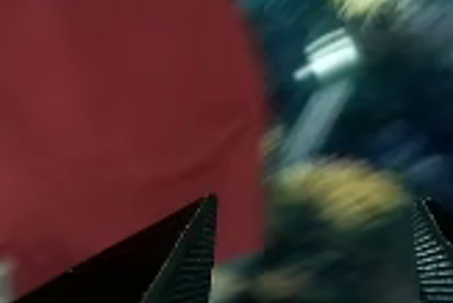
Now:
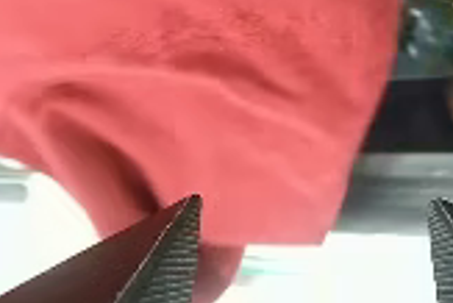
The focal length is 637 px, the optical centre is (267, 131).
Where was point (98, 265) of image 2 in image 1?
on the gripper
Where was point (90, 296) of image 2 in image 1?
on the gripper
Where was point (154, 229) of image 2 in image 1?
on the gripper
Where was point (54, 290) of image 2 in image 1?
on the gripper
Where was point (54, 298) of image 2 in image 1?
on the gripper
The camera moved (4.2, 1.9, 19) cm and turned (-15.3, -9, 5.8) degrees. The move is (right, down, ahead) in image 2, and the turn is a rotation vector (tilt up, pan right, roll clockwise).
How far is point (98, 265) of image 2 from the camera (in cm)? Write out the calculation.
Match in image 1: it moves with the camera, so can't triangulate
Depth by eye ≈ 12.7 cm
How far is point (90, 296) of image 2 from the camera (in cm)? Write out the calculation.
Match in image 1: it moves with the camera, so can't triangulate
Depth by eye ≈ 11.9 cm
